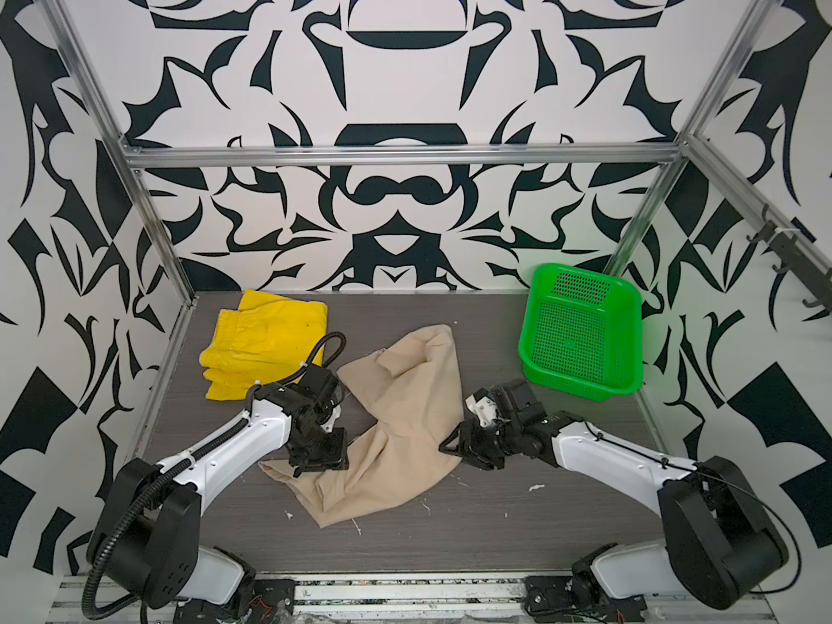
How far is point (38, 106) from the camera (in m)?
0.734
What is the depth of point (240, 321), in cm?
111.1
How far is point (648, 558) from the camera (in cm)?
53.8
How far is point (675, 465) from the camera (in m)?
0.495
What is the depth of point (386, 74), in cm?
85.4
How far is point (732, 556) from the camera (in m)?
0.438
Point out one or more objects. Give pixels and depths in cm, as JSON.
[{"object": "aluminium base rail", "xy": [261, 600], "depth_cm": 75.0}]
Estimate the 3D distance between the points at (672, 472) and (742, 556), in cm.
9.3
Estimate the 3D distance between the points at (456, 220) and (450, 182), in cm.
10.9
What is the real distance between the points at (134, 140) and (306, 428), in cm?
76.6
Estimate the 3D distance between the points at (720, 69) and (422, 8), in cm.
57.9
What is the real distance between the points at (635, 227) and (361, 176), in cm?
70.7
